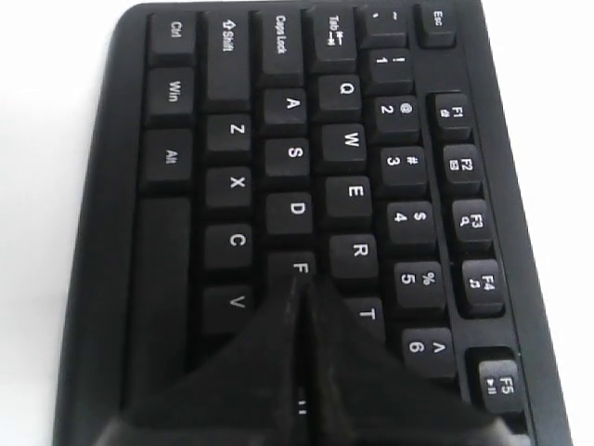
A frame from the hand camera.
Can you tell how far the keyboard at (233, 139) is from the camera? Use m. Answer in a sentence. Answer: Looking through the camera, the keyboard at (233, 139) is about 0.151 m away.
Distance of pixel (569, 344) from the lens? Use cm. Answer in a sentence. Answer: Relative to the camera, pixel (569, 344) sits at a depth of 15.7 cm.
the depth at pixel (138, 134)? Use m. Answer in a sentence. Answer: The range from the camera to pixel (138, 134) is 0.155 m.
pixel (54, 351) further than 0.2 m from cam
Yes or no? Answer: no
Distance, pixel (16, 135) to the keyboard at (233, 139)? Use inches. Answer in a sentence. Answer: The Euclidean distance from pixel (16, 135) to the keyboard at (233, 139) measures 3.3 in.
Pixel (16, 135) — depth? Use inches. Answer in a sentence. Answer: Relative to the camera, pixel (16, 135) sits at a depth of 6.7 in.
